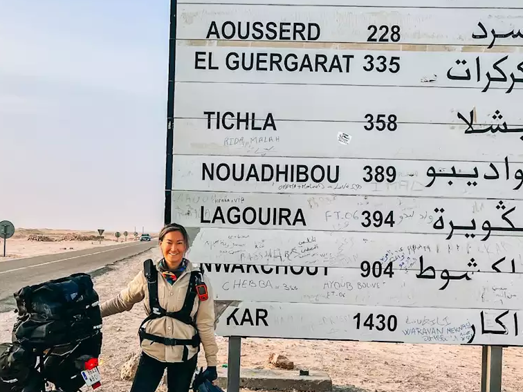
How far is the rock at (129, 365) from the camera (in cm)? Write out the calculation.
Edge pixels: (134, 353), (125, 380)
Real size ≈ 37.2 cm
Size in the image = √((134 - 125)² + (380 - 353)²) = 28 px
Focal length ≈ 620 px
Distance = focal length · real size / size in the image = 620 · 37.2 / 28 = 823.7 cm
